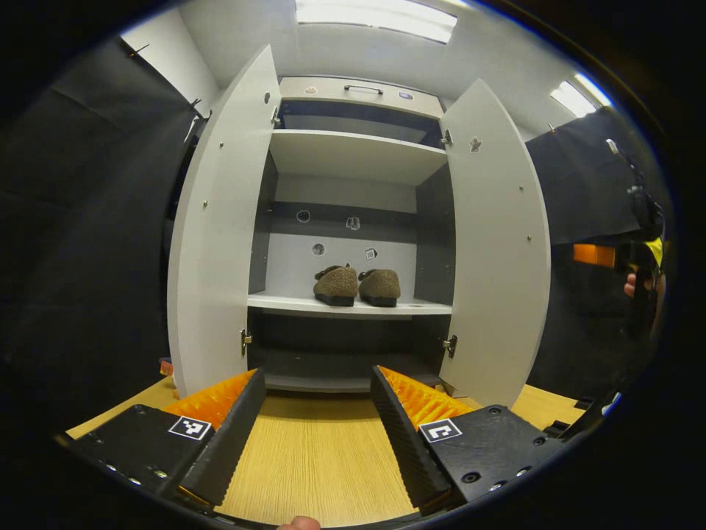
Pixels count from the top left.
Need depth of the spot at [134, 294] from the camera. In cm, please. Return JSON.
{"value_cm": 54.9}
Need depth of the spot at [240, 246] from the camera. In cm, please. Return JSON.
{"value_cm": 38.3}
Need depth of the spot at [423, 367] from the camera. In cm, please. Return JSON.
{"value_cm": 57.2}
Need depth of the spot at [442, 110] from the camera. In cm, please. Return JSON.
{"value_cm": 54.4}
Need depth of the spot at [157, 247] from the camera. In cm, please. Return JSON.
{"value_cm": 68.0}
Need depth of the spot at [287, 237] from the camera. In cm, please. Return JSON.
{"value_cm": 70.2}
